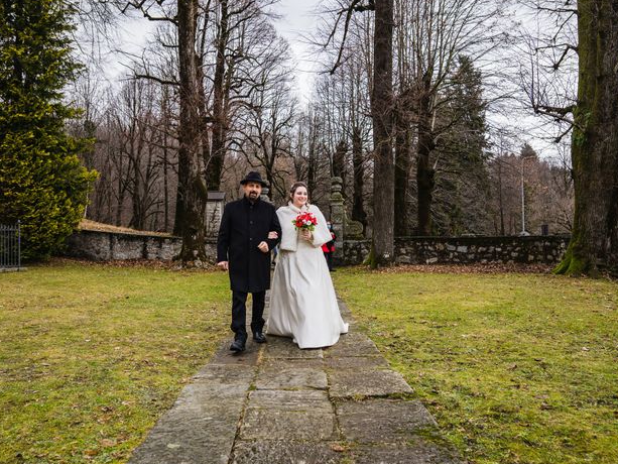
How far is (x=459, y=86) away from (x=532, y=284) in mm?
12082

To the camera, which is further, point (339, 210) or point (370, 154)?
point (339, 210)

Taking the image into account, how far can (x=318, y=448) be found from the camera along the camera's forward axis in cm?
263

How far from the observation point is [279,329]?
224 inches

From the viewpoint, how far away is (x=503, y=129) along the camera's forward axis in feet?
61.7

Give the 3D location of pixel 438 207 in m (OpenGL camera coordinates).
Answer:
(8.17, 1.57, -28.77)

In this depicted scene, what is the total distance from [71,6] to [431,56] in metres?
14.4

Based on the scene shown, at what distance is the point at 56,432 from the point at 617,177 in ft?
46.6

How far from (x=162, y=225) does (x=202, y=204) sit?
34216 mm

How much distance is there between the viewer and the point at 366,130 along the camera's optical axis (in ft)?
90.3

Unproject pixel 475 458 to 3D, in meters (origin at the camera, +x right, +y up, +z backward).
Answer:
(0.95, -1.29, -2.60)

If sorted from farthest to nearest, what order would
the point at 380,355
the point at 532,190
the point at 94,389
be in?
1. the point at 532,190
2. the point at 380,355
3. the point at 94,389

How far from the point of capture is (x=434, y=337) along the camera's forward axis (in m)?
5.73

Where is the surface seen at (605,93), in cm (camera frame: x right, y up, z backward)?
(793, 371, -1215)

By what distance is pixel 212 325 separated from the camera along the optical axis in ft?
22.3

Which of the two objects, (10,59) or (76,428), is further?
(10,59)

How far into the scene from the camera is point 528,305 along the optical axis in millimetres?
7996

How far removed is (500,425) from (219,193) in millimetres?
18966

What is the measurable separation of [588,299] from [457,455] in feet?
25.0

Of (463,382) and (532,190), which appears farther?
(532,190)

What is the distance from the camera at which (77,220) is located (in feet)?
58.9

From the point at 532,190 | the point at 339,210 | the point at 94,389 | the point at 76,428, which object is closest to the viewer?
the point at 76,428

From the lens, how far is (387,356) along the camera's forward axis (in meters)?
4.89
